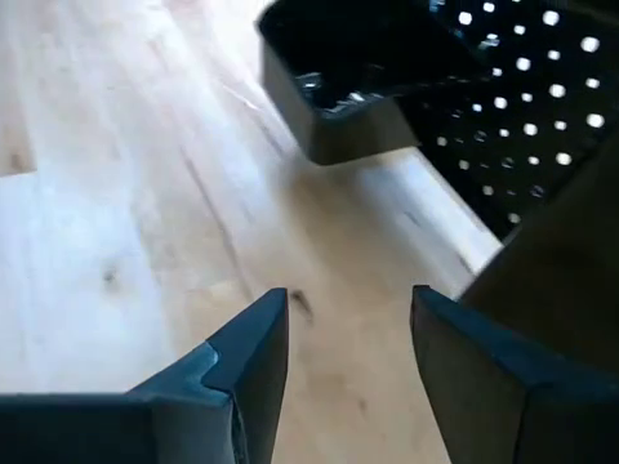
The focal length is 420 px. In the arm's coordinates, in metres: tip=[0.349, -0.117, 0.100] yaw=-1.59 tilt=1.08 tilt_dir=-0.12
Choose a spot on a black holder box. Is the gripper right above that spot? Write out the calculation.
Black holder box: pixel (337, 90)
Spot straight below the gripper: (290, 428)
Error right in the picture: about 0.013 m
Error up in the picture: about 0.181 m
Picture right, in the arm's axes = (cos(yaw), sin(yaw)) = (cos(-1.59), sin(-1.59)) = (-0.019, -1.000)
Picture up, in the arm's axes = (-sin(yaw), cos(yaw)) = (1.000, -0.019)
Move = error right * picture right + error up * picture up = 0.013 * (-0.019, -1.000) + 0.181 * (1.000, -0.019) = (0.181, -0.016) m
Target = tip + move = (0.349, -0.117) + (0.181, -0.016) = (0.530, -0.133) m
Length of the move = sqrt(0.181^2 + (-0.016)^2) = 0.182 m
Lined up (within 0.02 m)? 0.182 >= 0.02, so no
